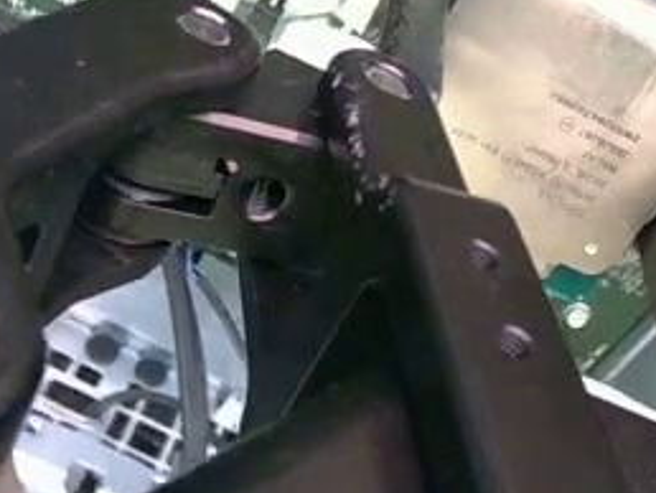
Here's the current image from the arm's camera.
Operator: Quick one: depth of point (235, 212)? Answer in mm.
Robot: Approximately 108 millimetres
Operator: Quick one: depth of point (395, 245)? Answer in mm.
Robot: Approximately 86 millimetres
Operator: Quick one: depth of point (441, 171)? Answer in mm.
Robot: Approximately 99 millimetres
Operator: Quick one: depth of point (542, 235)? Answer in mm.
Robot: Approximately 150 millimetres
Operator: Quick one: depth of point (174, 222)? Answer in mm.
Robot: Approximately 105 millimetres
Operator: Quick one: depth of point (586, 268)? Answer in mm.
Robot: Approximately 153 millimetres
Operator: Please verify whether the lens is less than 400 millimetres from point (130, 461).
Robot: Yep
